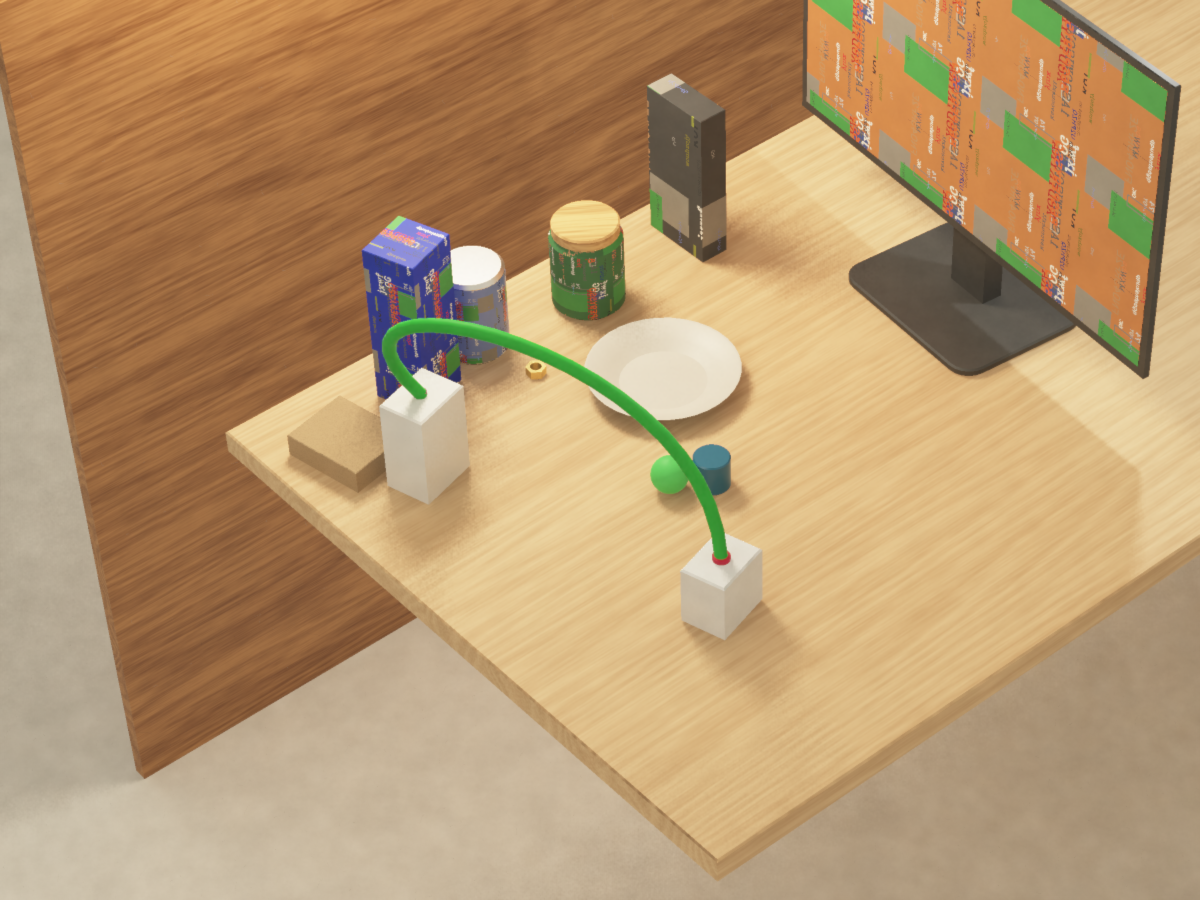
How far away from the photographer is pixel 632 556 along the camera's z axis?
3.112 metres

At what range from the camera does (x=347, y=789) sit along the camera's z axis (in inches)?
156.84

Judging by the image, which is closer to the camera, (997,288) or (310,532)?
(997,288)

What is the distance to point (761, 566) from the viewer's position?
9.932 ft

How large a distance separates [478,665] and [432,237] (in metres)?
0.455

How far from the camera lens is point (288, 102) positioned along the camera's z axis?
355.9 cm

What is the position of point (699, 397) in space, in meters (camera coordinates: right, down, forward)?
(0.105, -0.055, 3.280)

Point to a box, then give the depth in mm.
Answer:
[410,292], 3171 mm

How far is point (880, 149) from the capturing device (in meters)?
3.404

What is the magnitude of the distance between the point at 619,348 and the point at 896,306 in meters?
0.306

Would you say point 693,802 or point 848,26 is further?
point 848,26

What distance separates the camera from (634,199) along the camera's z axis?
4055 mm

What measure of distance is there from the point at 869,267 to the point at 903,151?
13.9 cm

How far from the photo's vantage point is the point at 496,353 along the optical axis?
3334 mm

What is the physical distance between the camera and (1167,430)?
3.225 metres

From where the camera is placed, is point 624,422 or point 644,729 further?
point 624,422

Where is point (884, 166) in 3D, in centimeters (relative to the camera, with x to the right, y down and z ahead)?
(31.1, -31.0, 341.2)

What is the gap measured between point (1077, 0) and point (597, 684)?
4.183ft
